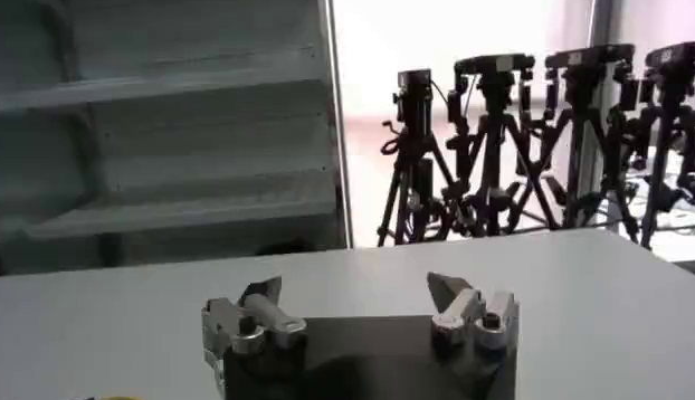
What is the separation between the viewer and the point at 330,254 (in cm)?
55.9

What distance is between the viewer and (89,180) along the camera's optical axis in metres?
1.348

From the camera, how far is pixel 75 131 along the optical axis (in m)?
1.296

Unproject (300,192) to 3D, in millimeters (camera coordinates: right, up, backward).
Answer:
(-146, 22, -1137)

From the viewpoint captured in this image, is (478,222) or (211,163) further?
(211,163)

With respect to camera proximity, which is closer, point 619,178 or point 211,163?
point 619,178

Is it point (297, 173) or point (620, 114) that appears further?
point (297, 173)

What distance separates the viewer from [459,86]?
3.565ft

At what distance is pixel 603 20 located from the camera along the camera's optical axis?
1457 mm

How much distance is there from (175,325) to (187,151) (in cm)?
107.6

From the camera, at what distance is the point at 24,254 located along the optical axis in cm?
108.9

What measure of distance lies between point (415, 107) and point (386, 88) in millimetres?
389

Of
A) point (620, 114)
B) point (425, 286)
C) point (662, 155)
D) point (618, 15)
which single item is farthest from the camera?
point (618, 15)

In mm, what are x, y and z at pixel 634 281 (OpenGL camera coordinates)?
(323, -91, -409)

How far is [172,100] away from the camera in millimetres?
1312

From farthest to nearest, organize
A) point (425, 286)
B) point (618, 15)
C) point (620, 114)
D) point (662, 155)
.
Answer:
1. point (618, 15)
2. point (662, 155)
3. point (620, 114)
4. point (425, 286)

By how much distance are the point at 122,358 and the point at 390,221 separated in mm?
1140

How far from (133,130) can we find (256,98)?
467mm

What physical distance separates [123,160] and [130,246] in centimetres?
33.1

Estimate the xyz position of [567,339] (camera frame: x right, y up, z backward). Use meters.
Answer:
(0.201, -0.127, -0.333)

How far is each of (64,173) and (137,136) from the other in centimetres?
26.1

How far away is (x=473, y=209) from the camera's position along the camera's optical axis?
1.214 meters

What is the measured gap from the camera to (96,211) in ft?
3.809
